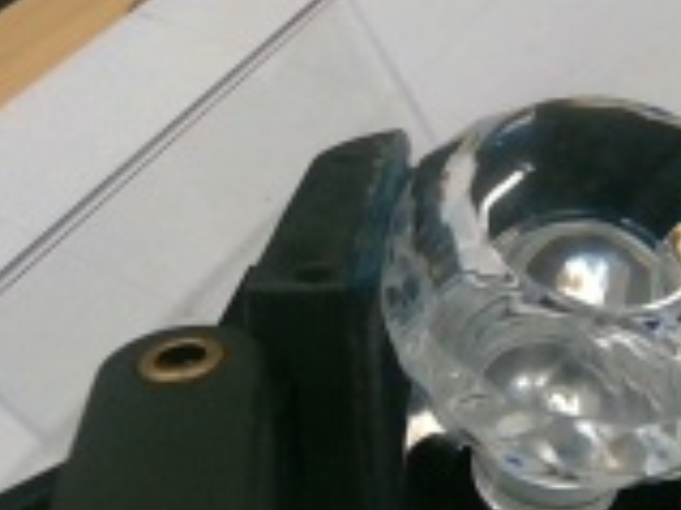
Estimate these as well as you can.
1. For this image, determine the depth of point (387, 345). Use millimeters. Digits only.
91
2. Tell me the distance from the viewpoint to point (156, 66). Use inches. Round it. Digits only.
17
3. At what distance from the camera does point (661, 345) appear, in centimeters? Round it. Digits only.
8
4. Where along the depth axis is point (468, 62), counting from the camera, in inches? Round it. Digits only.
15
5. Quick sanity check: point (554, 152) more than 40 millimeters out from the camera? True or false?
true
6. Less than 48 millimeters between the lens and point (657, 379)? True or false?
false
